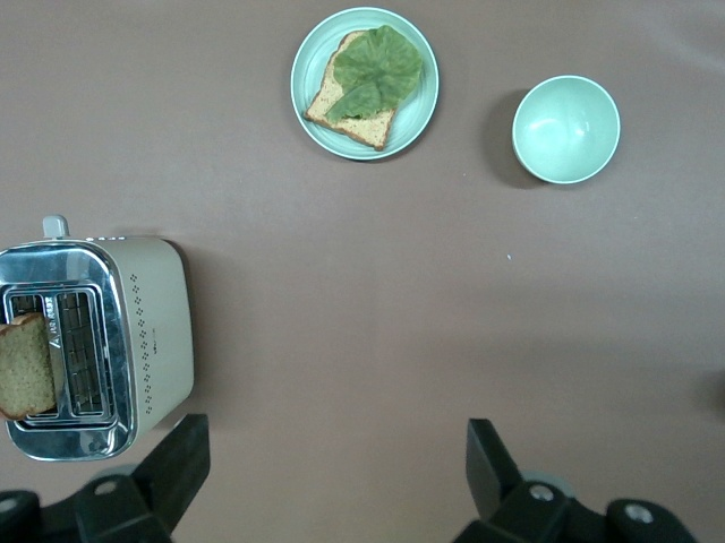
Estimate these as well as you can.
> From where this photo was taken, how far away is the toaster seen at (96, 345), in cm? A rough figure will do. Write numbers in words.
forty-eight centimetres
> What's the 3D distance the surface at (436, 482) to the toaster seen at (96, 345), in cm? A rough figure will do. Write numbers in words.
fifty centimetres
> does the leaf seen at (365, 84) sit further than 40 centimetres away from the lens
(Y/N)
Y
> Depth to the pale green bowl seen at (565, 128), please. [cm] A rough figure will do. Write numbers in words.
fifty-nine centimetres
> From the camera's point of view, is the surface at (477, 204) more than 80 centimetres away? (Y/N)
N
